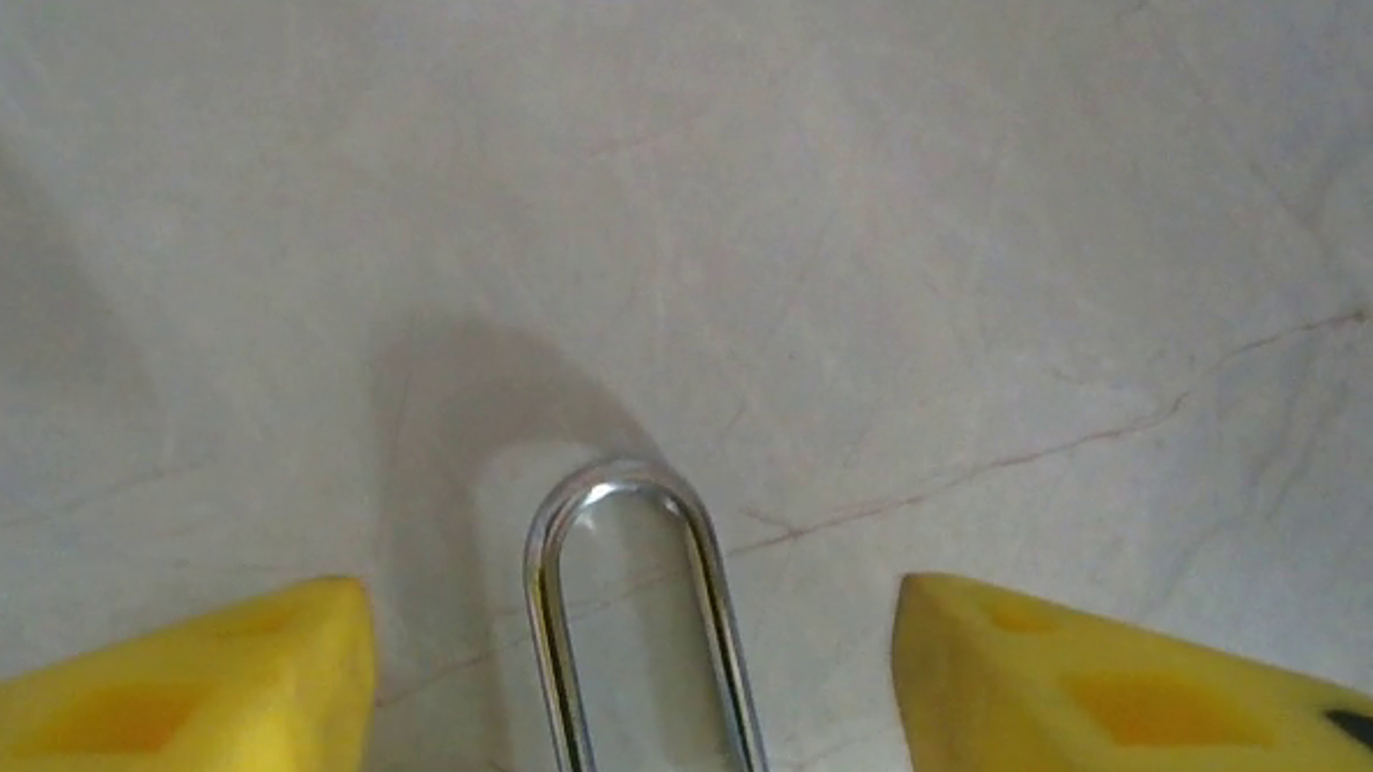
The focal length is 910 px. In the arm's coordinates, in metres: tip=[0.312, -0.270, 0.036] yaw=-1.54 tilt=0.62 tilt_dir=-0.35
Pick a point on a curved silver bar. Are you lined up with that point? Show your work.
Curved silver bar: at (583, 488)
Spot straight below the gripper: (592, 594)
Offset right in the image ~ -0.001 m
Offset up in the image ~ 0.012 m
Image right, in the arm's axes = (cos(yaw), sin(yaw)) = (cos(-1.54), sin(-1.54)) = (0.031, -1.000)
Image up, in the arm's axes = (-sin(yaw), cos(yaw)) = (1.000, 0.031)
Move = offset right * image right + offset up * image up = -0.001 * (0.031, -1.000) + 0.012 * (1.000, 0.031) = (0.012, 0.001) m
New position = tip + move = (0.312, -0.270) + (0.012, 0.001) = (0.324, -0.269) m
Length of the move = sqrt(0.012**2 + 0.001**2) = 0.012 m
Lined up (within 0.02 m)? 0.012 < 0.02, so yes
